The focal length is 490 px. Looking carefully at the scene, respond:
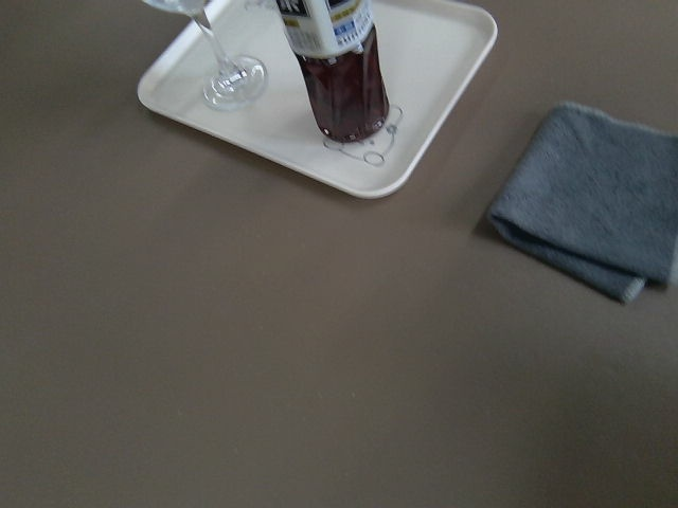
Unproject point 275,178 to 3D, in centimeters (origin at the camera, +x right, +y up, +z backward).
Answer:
(-5.8, 6.7, -44.0)

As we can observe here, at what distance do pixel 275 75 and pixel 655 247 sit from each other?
362 millimetres

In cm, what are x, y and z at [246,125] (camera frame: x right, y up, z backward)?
(-9.2, 12.4, -47.7)

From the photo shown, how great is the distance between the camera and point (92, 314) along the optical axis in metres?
0.419

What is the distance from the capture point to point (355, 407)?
338 mm

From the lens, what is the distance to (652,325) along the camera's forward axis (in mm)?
319

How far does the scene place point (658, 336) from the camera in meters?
0.318

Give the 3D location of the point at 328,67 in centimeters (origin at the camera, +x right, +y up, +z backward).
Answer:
(-0.8, 13.3, -35.2)

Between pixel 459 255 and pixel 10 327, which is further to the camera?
pixel 10 327

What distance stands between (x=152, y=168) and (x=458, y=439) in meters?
0.372

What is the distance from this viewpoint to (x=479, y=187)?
1.308ft

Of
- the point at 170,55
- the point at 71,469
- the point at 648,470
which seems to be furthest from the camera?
the point at 170,55

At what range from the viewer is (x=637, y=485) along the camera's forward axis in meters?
0.284

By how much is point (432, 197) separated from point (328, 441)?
0.205 m

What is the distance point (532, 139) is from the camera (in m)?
0.396

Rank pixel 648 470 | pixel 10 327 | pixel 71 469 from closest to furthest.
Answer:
pixel 648 470, pixel 71 469, pixel 10 327

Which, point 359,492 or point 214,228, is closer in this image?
point 359,492

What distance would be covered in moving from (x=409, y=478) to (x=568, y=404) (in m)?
0.111

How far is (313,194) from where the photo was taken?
424mm

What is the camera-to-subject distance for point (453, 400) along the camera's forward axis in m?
0.326

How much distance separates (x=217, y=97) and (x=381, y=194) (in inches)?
8.33

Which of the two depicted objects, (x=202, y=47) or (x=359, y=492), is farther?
(x=202, y=47)

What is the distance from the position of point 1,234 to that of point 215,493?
0.346 metres
